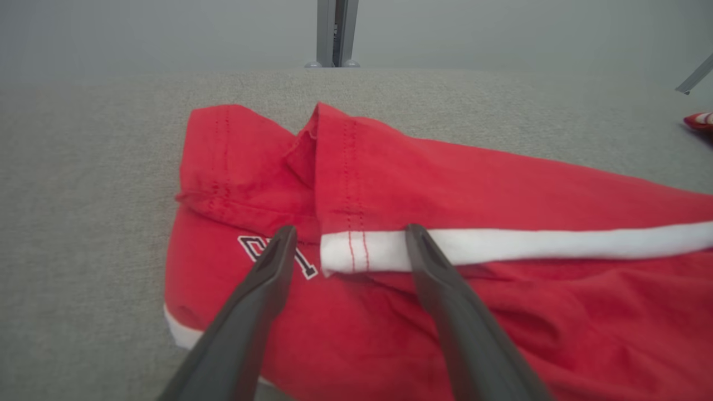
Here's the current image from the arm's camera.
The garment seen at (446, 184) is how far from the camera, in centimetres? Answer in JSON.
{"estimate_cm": 12.4}

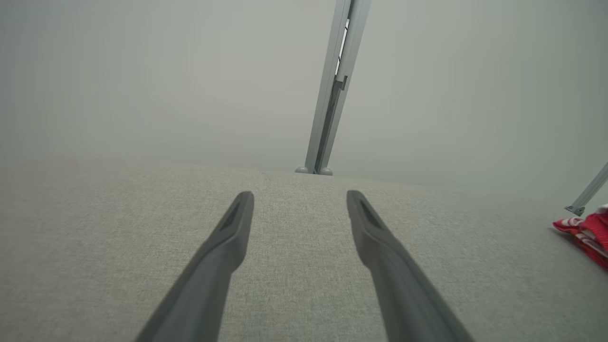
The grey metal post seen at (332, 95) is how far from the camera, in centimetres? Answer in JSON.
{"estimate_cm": 60.6}

